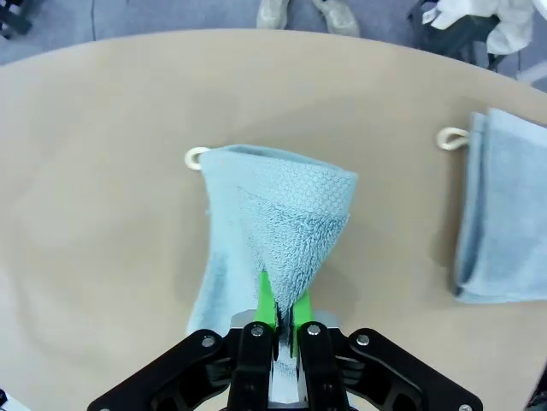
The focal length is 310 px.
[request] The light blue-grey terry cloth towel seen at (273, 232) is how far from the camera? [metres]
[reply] ~0.134 m
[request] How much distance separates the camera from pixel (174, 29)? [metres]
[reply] ~1.150 m
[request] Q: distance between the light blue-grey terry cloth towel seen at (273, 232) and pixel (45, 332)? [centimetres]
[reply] ~40.8 cm
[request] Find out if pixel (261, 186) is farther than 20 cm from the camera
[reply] no
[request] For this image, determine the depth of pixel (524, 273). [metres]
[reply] ~0.232 m
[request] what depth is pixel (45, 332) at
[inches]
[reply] ~12.8 in
